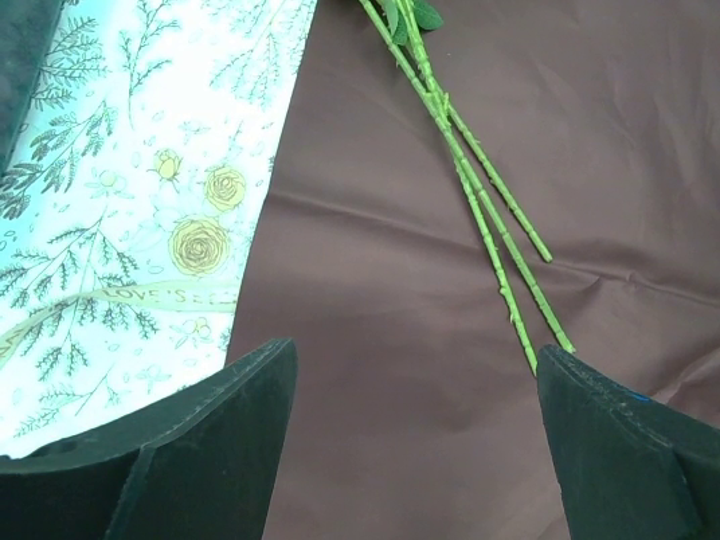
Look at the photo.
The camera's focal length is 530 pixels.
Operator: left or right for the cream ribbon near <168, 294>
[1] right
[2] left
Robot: [2] left
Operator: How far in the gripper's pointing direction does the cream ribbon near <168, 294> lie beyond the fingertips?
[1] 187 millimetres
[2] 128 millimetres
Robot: [2] 128 millimetres
